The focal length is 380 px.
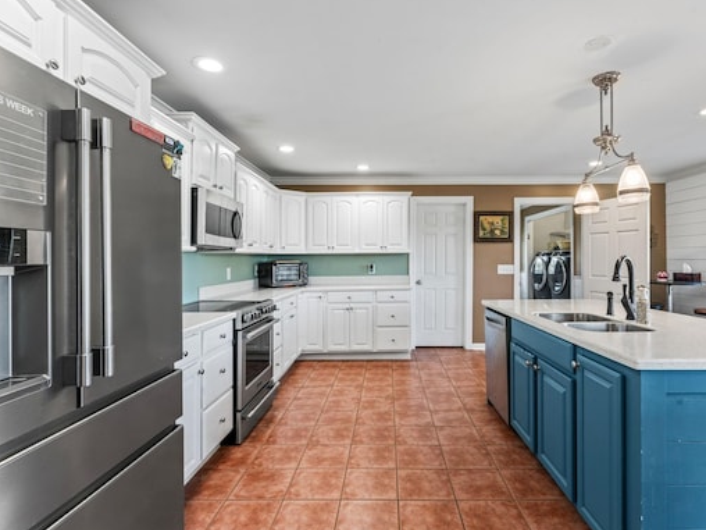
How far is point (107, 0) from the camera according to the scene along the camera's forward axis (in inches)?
66.2

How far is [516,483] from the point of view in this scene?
2.14m

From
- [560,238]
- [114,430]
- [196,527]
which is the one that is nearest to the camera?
[114,430]

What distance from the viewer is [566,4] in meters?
1.59

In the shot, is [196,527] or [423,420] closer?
[196,527]

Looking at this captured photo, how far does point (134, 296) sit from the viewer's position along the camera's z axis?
1.27 m

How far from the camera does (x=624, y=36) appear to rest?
5.95 ft

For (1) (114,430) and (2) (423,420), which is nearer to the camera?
(1) (114,430)

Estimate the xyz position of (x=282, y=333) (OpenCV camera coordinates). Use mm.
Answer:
(-707, 692, 3943)

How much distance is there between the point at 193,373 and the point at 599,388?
1999 mm

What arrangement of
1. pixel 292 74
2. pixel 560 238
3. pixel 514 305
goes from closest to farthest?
1. pixel 292 74
2. pixel 514 305
3. pixel 560 238

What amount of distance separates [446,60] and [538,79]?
26.2 inches

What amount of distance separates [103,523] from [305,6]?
6.69ft

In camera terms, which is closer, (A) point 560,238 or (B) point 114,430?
(B) point 114,430

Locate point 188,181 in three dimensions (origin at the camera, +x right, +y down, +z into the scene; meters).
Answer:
(-1.09, -0.56, 2.57)

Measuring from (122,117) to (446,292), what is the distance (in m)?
4.69

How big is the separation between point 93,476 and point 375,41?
6.92ft

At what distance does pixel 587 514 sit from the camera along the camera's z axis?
1688mm

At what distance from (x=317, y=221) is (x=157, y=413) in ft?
12.3

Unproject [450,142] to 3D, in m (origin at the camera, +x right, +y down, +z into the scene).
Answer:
(0.97, -1.20, 3.63)

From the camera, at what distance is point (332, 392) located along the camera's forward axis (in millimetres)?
3686

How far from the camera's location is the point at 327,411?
326 centimetres

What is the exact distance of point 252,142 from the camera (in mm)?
3709
